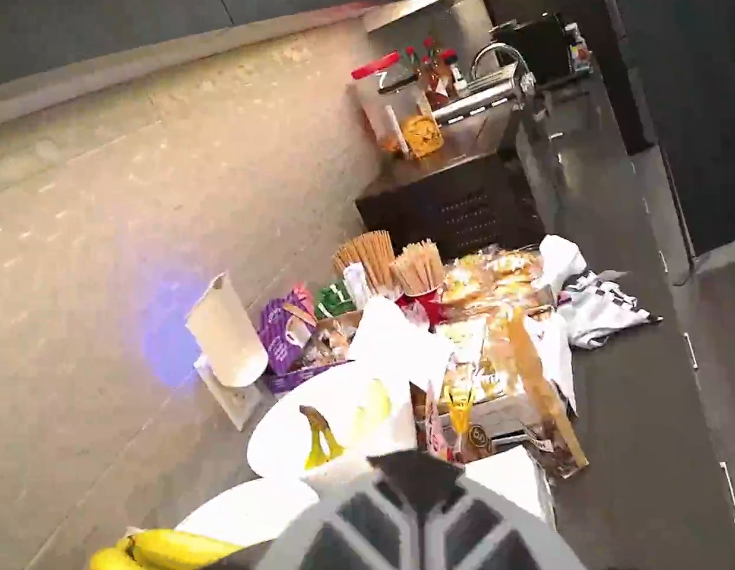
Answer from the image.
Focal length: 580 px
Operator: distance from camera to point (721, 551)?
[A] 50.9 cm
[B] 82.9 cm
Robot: [A]
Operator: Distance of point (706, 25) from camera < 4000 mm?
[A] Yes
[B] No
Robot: [A]
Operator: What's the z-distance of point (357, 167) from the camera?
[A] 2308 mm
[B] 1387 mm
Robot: [B]
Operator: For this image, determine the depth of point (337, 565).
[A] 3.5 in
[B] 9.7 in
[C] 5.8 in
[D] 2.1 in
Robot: [A]
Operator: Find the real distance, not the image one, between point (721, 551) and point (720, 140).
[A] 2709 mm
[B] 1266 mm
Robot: [A]
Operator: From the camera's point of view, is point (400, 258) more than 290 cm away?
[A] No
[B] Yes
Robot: [A]
